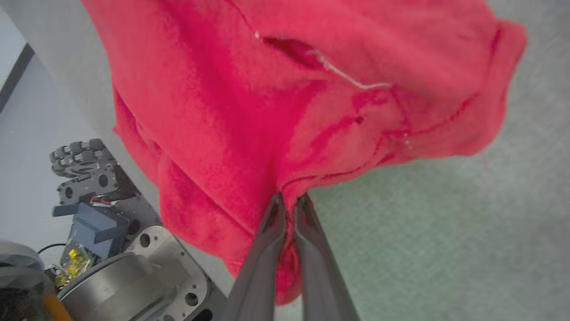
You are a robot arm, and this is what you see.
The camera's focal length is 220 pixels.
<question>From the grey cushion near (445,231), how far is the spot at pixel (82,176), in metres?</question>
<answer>roughly 0.630 metres</answer>
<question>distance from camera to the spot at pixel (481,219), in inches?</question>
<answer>Roughly 4.2 inches.</answer>
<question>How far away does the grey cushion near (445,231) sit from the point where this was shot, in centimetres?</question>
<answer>11.1 centimetres or so.</answer>
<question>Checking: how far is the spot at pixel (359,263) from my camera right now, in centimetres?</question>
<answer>12.4 centimetres.</answer>
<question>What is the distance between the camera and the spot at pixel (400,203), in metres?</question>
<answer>I'd estimate 0.115 metres.</answer>
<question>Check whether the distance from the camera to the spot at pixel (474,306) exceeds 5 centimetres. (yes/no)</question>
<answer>Yes</answer>
